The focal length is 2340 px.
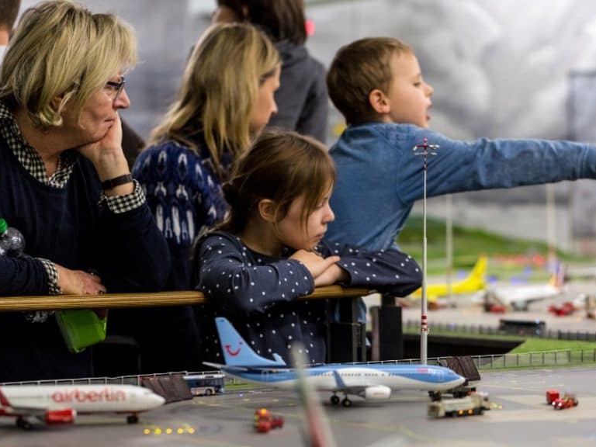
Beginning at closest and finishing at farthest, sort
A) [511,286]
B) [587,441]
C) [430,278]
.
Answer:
[587,441]
[511,286]
[430,278]

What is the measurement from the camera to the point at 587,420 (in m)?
3.40

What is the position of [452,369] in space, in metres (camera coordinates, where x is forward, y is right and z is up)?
(4.18, 0.28, -0.26)

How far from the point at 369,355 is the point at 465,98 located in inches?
744

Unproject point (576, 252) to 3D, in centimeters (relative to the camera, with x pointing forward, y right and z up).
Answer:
(2328, 278, -29)

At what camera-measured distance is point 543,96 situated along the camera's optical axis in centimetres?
2470

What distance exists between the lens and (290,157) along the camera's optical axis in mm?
5364

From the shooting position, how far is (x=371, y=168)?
20.5ft

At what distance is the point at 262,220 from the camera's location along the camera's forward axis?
18.0ft

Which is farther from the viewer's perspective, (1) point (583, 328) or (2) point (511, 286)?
(2) point (511, 286)

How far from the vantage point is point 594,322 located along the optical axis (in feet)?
27.8

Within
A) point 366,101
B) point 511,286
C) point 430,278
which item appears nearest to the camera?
point 366,101

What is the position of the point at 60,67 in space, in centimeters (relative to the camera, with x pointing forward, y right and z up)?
(461, -47, 31)

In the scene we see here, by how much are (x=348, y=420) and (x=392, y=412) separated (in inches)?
5.7

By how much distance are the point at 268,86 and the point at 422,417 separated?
3.61 metres

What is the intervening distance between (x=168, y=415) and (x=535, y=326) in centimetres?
457

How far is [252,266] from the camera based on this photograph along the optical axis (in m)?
5.02

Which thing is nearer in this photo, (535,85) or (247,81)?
(247,81)

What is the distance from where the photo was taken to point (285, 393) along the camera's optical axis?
3756 mm

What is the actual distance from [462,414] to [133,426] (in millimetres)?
505

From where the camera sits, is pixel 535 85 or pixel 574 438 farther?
pixel 535 85

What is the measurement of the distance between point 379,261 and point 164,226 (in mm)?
1101

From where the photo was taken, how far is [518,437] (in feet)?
10.2
